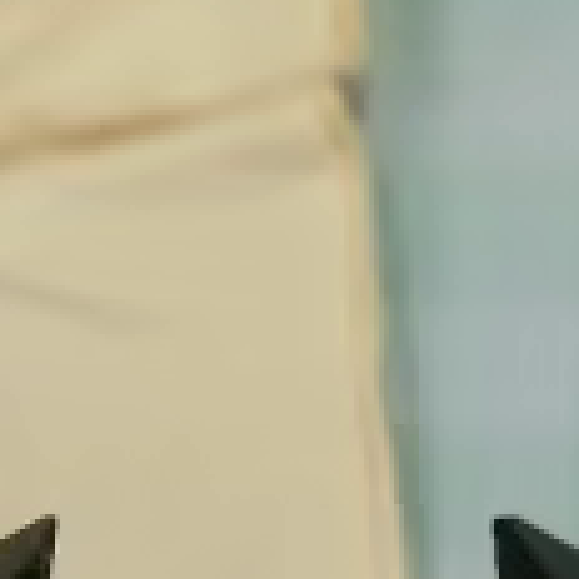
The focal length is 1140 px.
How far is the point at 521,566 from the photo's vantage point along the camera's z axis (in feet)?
0.589

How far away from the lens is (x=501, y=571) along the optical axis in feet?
0.627

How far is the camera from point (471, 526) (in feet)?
1.121

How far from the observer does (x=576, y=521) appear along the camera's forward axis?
32.6cm
